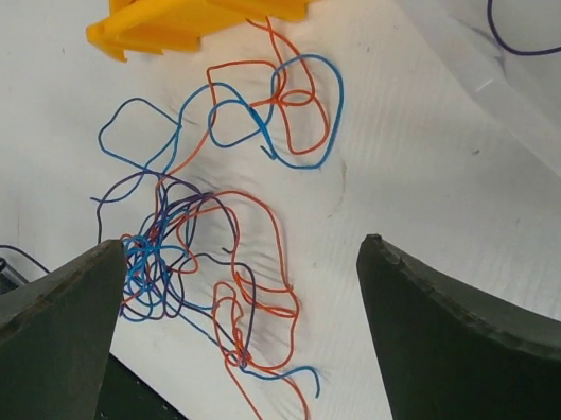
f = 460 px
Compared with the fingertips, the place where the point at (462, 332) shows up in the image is lower.
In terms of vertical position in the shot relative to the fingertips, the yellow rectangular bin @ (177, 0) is further up.
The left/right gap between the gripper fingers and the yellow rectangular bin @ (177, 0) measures 3.2 centimetres to the left.
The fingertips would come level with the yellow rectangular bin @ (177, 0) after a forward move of 13.4 centimetres.
